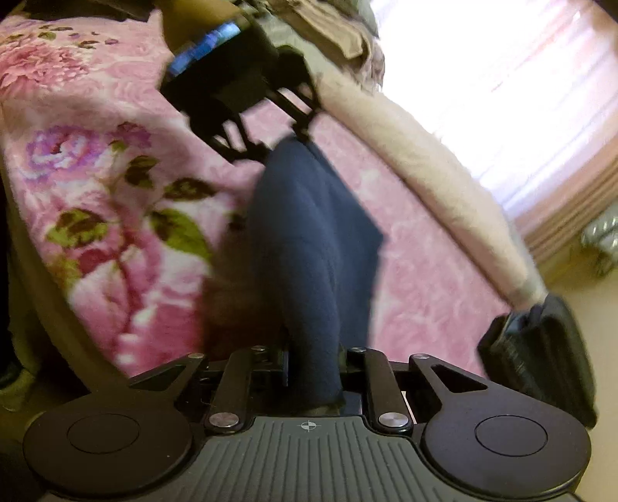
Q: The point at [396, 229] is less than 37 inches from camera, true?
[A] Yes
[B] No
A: [A]
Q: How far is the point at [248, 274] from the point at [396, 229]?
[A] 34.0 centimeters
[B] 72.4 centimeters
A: [A]
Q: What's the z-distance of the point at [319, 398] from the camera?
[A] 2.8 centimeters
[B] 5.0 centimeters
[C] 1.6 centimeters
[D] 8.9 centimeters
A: [D]
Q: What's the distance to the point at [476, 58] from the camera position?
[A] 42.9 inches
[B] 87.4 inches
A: [A]
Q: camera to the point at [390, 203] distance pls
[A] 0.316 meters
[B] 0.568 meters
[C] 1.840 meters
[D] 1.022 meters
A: [B]
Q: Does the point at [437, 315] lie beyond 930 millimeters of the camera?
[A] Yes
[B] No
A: [B]
